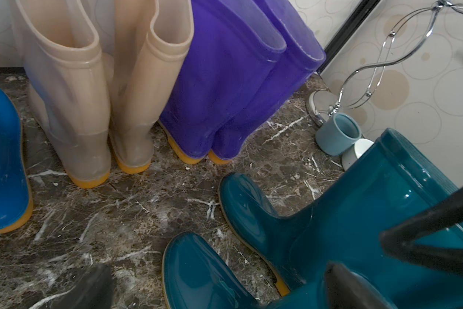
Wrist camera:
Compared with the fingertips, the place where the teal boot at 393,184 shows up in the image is higher.
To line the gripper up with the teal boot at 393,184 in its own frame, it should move 0.177 meters to the right and 0.064 meters down.
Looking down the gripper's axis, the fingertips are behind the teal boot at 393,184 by 0.138 meters.
